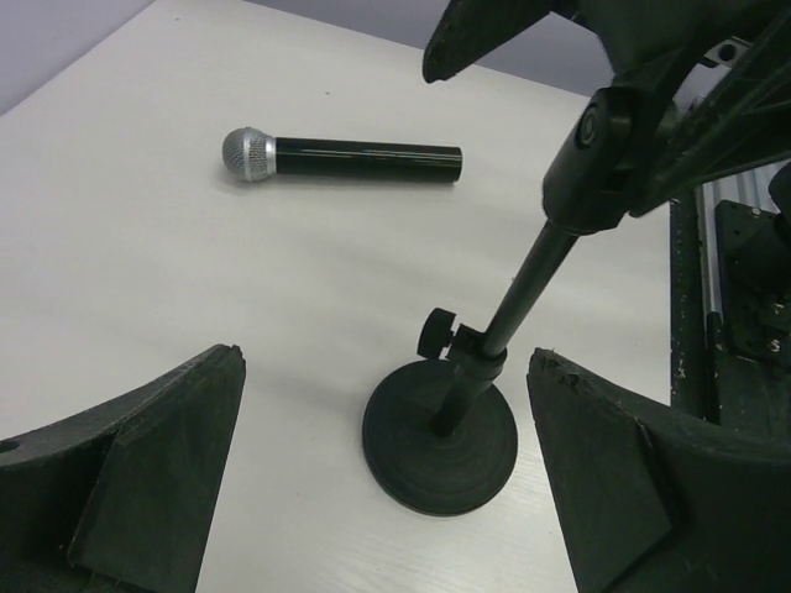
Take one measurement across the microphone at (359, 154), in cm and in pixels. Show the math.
True span ≈ 23.0 cm
Edges: (223, 154), (461, 155)
Span in pixels = sqrt((461 - 223)^2 + (155 - 154)^2) = 238 px
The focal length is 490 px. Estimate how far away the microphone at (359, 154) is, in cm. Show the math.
Distance = focal length * true span / span in pixels = 490 * 23.0 / 238 = 47.4 cm
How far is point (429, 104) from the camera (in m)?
0.584
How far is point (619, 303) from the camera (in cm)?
44.8
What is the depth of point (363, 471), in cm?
34.2
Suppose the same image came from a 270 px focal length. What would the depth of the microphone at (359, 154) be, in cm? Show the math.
Distance = focal length * true span / span in pixels = 270 * 23.0 / 238 = 26.1 cm
